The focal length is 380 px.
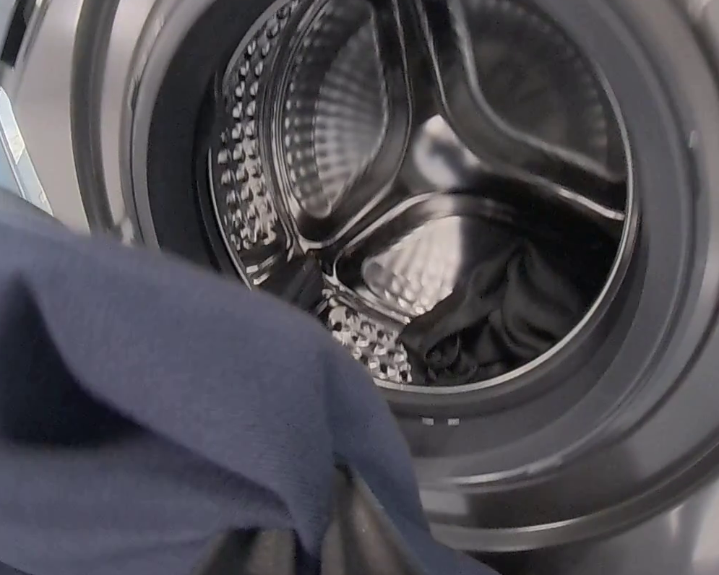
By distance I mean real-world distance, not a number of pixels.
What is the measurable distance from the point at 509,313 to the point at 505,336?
0.020m

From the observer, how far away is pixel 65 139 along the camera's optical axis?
24.5cm

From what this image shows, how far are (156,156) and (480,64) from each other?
33.8cm

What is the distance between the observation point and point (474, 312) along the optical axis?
11.29 inches

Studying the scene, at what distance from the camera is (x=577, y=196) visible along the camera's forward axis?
38.2 cm

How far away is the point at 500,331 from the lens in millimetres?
282

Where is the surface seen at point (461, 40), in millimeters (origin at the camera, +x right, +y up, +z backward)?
(117, 260, -352)

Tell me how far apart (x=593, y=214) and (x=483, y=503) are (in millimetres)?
318

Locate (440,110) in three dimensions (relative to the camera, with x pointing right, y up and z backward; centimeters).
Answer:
(9.2, 19.0, -38.3)

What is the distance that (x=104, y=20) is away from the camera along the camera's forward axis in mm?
175

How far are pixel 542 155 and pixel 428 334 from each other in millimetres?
243

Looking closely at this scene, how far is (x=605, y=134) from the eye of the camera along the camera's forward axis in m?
0.348

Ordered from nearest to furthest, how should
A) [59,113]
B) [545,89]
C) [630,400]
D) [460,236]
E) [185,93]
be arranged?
[630,400], [185,93], [59,113], [545,89], [460,236]

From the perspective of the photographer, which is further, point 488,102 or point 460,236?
point 460,236

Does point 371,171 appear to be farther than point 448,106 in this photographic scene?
Yes

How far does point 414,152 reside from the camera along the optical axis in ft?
1.368

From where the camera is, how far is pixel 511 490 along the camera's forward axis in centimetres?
21.1

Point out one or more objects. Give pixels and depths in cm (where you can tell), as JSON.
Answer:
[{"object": "drum", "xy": [427, 178], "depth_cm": 42.8}, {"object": "garment", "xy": [37, 381]}]
